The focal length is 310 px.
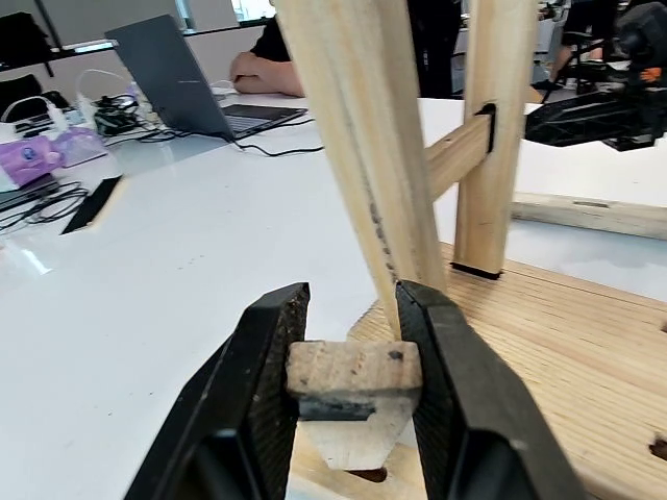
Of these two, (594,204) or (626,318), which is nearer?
(626,318)

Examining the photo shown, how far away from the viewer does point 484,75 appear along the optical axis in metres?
0.175

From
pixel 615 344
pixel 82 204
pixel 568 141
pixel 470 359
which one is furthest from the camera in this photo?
pixel 82 204

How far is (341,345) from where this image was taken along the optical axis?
0.236 ft

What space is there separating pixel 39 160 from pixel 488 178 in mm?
767

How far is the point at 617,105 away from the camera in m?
0.244

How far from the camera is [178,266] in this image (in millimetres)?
344

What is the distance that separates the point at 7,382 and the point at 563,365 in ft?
1.295

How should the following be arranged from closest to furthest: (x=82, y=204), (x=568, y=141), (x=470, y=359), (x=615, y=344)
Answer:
1. (x=470, y=359)
2. (x=615, y=344)
3. (x=568, y=141)
4. (x=82, y=204)

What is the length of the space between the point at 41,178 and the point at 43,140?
0.073m

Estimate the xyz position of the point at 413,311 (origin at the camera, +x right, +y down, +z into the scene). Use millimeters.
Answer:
(18, 11, 80)

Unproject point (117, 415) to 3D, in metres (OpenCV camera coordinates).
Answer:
(-0.154, 0.098, 0.215)

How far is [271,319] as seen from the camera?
71 millimetres

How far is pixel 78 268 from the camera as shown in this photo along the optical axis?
0.362 metres

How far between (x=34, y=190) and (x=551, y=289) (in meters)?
0.800

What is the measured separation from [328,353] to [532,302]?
0.194 meters

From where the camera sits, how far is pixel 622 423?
14.6cm

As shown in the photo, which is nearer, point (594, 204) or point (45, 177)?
point (594, 204)

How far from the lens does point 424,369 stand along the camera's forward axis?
0.225 ft

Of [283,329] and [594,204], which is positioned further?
[594,204]

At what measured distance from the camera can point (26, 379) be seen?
0.246 metres

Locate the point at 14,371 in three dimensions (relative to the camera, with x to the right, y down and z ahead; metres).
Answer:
(-0.269, 0.083, 0.255)
